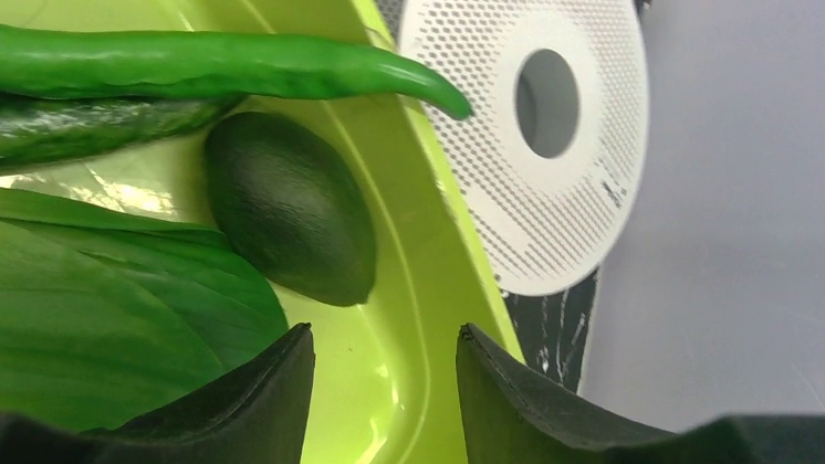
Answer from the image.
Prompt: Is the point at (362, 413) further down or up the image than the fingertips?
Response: down

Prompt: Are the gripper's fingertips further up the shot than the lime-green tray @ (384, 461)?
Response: yes

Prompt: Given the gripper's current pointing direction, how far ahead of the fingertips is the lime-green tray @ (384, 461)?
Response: 1.2cm

